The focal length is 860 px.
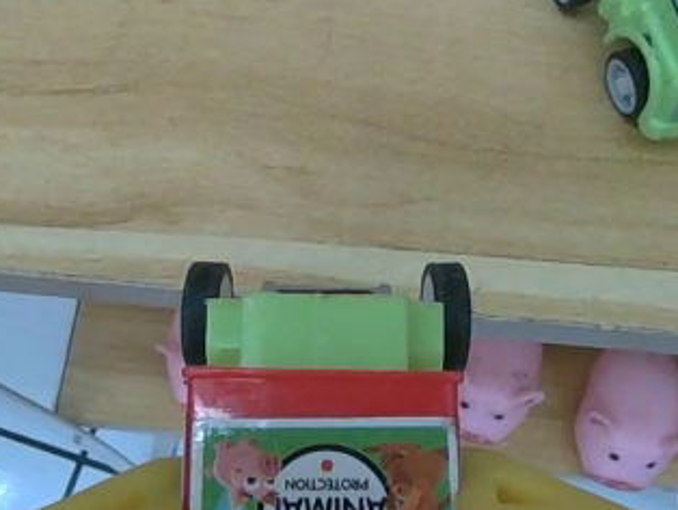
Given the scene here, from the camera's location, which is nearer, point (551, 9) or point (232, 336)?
point (232, 336)

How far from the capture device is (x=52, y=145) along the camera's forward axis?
0.461ft

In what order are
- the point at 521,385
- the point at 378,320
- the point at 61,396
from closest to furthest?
the point at 378,320
the point at 521,385
the point at 61,396

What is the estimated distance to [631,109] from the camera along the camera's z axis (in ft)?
0.454

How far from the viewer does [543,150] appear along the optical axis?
0.459 ft

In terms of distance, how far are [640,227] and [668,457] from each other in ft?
0.534

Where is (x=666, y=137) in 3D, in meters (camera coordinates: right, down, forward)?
(0.051, -0.019, 0.135)

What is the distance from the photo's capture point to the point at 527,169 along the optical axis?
0.455ft

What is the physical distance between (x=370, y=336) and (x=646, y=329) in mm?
65

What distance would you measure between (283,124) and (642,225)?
0.195 feet

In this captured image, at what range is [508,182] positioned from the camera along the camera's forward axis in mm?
138

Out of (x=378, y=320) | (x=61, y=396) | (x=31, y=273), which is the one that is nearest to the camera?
(x=378, y=320)

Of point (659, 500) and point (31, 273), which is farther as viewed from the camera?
point (659, 500)

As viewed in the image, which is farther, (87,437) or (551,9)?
(87,437)

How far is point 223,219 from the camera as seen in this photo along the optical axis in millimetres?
136

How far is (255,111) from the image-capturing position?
0.143m

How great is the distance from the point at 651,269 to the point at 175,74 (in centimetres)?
8.4

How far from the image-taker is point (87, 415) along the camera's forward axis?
29.8 centimetres

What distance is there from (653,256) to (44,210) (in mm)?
97

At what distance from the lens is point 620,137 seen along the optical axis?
141 mm

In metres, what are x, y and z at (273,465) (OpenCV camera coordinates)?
(-0.006, 0.019, 0.078)

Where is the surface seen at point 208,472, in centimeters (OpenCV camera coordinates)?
(-1.2, 1.9, 7.7)
